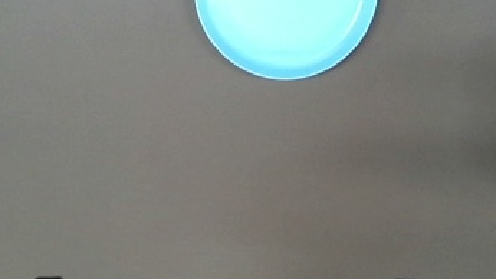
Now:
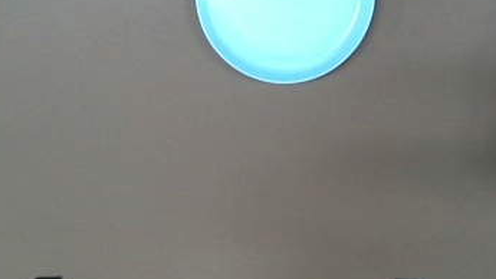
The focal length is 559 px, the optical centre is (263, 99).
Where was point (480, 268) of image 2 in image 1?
[485, 267]
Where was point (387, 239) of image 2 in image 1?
[390, 238]
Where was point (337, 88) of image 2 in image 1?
[339, 84]
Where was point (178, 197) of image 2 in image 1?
[177, 195]
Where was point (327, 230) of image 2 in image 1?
[328, 229]
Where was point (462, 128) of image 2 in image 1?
[467, 125]
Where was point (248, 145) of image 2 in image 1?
[248, 143]
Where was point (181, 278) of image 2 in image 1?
[181, 277]
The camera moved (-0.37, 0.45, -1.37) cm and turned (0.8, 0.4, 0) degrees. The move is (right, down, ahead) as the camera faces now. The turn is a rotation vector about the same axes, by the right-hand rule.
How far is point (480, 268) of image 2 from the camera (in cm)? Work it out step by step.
In image 1: (485, 267)
Lens distortion: small
Corrected for the turn = (485, 267) rotated by (-0.8, -0.4, 0) degrees = (481, 275)
Shift in y = 275 - 268 = 7 px, too small to triangulate
Estimated depth: about 63.4 cm
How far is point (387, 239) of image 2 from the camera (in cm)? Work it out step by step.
In image 1: (390, 238)
Lens distortion: small
Corrected for the turn = (390, 238) rotated by (-0.8, -0.4, 0) degrees = (386, 246)
Shift in y = 246 - 239 = 7 px, too small to triangulate
Estimated depth: about 63.5 cm
